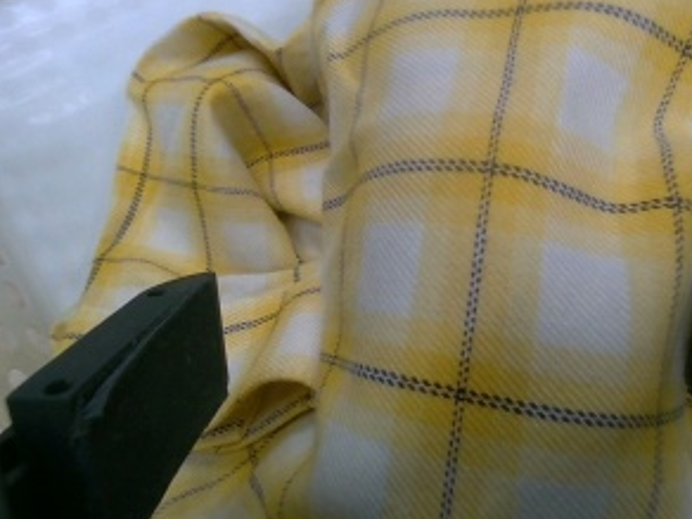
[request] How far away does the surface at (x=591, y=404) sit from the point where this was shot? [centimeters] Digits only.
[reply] 6.4
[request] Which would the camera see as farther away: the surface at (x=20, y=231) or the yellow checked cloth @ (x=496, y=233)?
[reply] surface at (x=20, y=231)
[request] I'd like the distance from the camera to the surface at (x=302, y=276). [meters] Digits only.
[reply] 0.132
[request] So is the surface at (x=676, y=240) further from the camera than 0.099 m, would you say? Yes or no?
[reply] No
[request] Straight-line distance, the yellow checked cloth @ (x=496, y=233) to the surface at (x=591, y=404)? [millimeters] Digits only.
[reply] 26
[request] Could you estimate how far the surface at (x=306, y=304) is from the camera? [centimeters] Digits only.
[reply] 11.0
